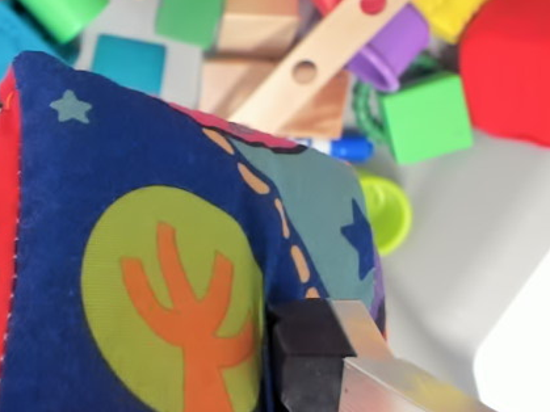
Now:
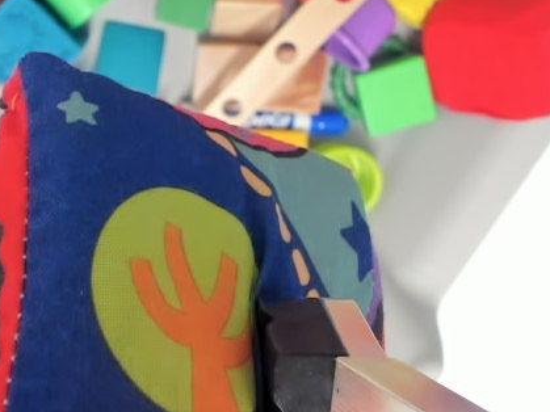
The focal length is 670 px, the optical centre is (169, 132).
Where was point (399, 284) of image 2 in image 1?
[430, 330]
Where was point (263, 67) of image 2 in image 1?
[278, 88]
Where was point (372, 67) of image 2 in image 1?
[401, 87]
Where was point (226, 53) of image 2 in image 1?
[235, 71]
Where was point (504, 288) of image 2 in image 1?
[541, 327]
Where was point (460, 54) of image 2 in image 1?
[503, 74]
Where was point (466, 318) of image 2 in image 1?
[499, 360]
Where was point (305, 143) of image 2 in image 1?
hidden
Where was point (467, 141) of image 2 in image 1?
[509, 170]
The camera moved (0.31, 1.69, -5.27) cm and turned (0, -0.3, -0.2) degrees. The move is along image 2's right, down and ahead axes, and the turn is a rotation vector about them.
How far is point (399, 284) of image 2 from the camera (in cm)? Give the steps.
In image 1: (430, 330)
Lens distortion: small
Corrected for the turn = (430, 330) rotated by (0, 0.3, 0.2) degrees = (433, 331)
Parallax in y = 331 - 284 = 47 px
Pixels from centre = 331 - 132 = 199 px
Depth = (focal length * move down - pixels from centre * move ahead) / parallax = (670 * 1.69 - 199 * (-5.27)) / 47 = (1132.3 - (-1048.73)) / 47 = 2181.03 / 47 = 46.4 cm
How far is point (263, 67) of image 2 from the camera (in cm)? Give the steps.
In image 1: (278, 88)
Lens distortion: small
Corrected for the turn = (278, 88) rotated by (0, 0.3, 0.2) degrees = (282, 88)
Parallax in y = 88 - 67 = 21 px
Pixels from centre = 88 - 132 = -44 px
Depth = (focal length * move down - pixels from centre * move ahead) / parallax = (670 * 1.69 - (-44) * (-5.27)) / 21 = (1132.3 - 231.88) / 21 = 900.42 / 21 = 42.9 cm
